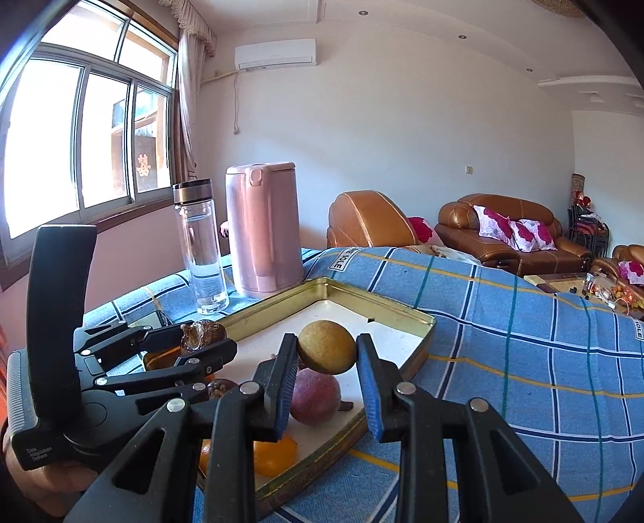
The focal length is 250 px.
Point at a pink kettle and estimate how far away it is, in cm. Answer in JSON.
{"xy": [263, 229], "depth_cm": 32.5}
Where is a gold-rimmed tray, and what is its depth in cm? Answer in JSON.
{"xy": [418, 322], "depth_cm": 28.7}
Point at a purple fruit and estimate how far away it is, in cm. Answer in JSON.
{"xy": [316, 396], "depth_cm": 17.8}
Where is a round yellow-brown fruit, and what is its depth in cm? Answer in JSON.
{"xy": [327, 351], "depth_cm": 10.6}
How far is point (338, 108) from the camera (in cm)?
201.9
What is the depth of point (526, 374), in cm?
21.6
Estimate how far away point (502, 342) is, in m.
0.274
